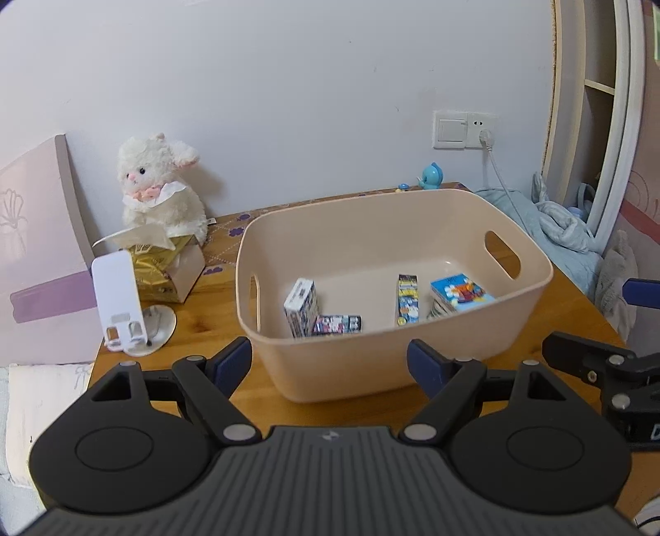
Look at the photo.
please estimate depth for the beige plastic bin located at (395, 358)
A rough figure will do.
Roughly 228 millimeters.
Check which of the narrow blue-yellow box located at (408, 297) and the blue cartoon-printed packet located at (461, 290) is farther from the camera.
The narrow blue-yellow box.
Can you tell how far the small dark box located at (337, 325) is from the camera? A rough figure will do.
Roughly 321 millimeters.
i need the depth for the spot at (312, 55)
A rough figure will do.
Roughly 461 millimeters.
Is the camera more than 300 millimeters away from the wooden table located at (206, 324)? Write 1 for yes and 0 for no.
1
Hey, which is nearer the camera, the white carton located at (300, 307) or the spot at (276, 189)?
The white carton located at (300, 307).
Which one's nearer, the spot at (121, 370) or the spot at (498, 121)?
The spot at (121, 370).
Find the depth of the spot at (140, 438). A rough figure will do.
Roughly 50 millimeters.
